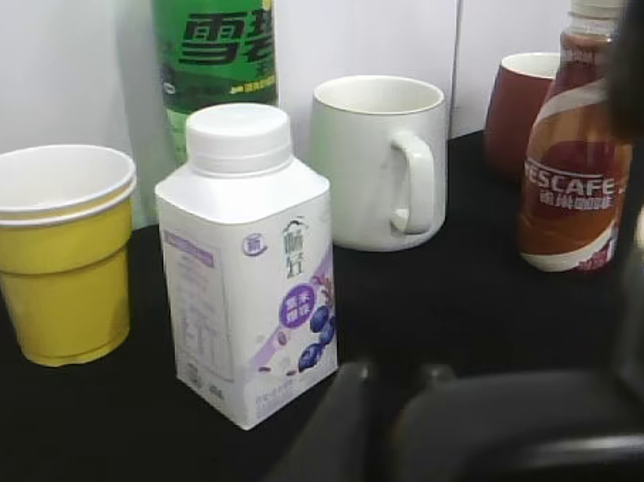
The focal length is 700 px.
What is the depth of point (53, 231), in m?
0.284
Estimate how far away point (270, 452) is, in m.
0.269
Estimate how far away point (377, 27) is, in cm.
52.7
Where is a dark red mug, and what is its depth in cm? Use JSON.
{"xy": [521, 110], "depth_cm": 50.3}
